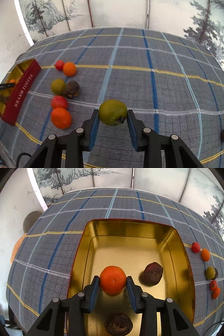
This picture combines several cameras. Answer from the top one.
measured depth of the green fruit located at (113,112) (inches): 4
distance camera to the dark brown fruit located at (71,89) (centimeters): 17
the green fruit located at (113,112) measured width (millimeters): 34
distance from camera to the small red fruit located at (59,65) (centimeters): 24
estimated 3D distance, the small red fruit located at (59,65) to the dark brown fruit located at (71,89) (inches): 5
